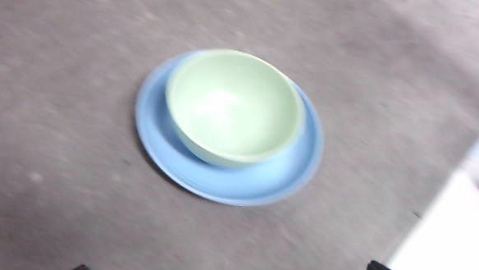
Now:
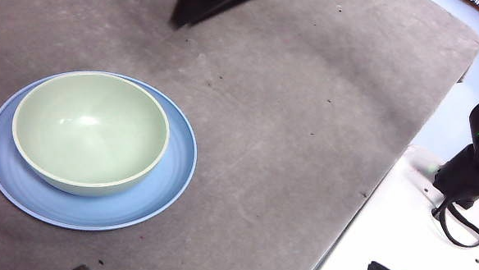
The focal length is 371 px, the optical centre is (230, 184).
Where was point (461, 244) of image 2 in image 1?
out of view
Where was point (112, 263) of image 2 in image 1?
out of view
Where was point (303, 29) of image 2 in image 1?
[356, 21]
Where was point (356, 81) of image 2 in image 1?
[412, 82]
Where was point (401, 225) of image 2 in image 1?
[457, 251]
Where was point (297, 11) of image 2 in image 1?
out of view
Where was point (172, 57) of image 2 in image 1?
hidden
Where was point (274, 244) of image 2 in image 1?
out of view
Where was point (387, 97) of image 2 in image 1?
[446, 101]
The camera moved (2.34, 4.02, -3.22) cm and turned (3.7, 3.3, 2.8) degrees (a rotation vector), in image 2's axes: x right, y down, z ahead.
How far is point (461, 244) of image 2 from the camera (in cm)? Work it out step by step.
In image 1: out of view, so can't triangulate
Depth ≈ 46.9 cm
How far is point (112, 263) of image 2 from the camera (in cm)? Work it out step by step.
In image 1: out of view, so can't triangulate
Depth ≈ 34.4 cm
